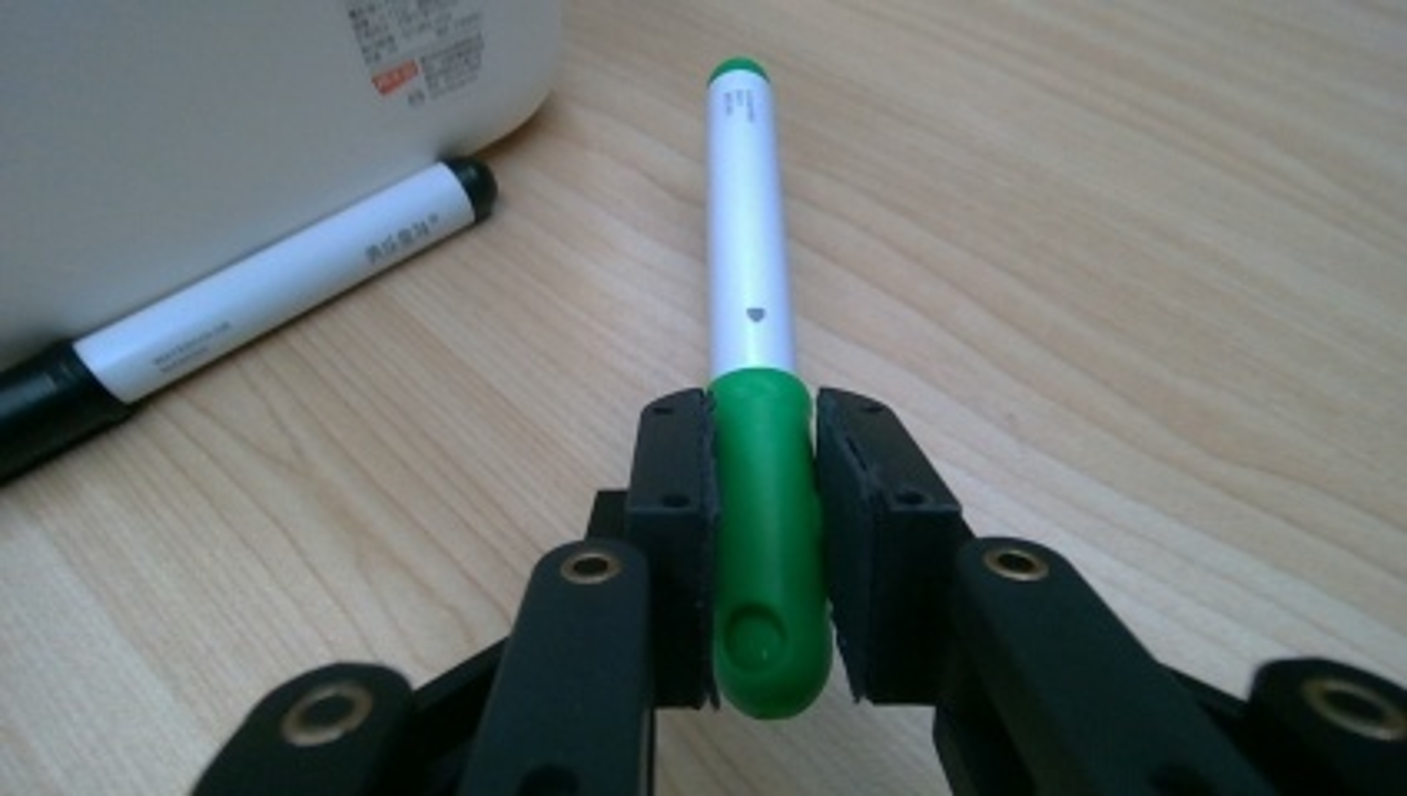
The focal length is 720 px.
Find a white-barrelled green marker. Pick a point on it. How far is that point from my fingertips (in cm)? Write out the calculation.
Where the fingertips would meet: pixel (759, 452), depth ≈ 11.2 cm
White-barrelled green marker: pixel (751, 250), depth ≈ 13.0 cm
Forward = object depth − fingertip depth = 13.0 − 11.2 = 1.8 cm
Right of the fingertips ≈ 0.0 cm
Down from the fingertips ≈ -3.5 cm
Distance = √(forward² + right² + down²) = √(1.8² + 0.0² + (-3.5)²) = 3.9 cm
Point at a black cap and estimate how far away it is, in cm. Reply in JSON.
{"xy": [54, 406], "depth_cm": 13.3}
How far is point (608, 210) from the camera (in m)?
0.18
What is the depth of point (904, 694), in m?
0.08
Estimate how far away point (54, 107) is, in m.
0.11
